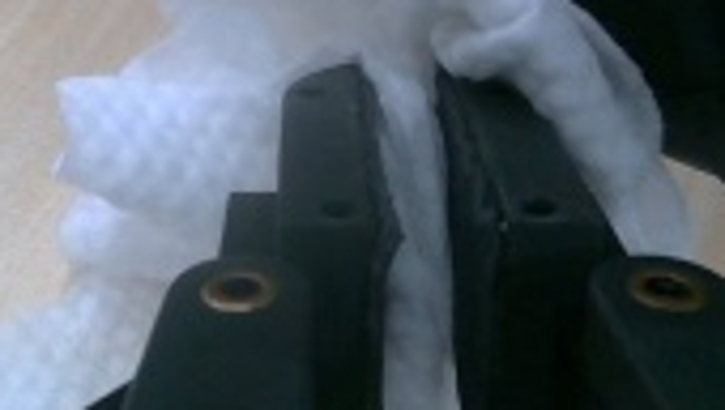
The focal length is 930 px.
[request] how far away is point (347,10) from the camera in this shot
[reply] 11 cm
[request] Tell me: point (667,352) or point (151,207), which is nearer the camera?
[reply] point (667,352)
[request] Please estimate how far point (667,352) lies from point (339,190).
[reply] 3 cm
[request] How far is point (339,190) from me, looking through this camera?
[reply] 8 cm
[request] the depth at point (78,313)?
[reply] 11 cm
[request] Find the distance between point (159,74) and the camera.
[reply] 12 cm
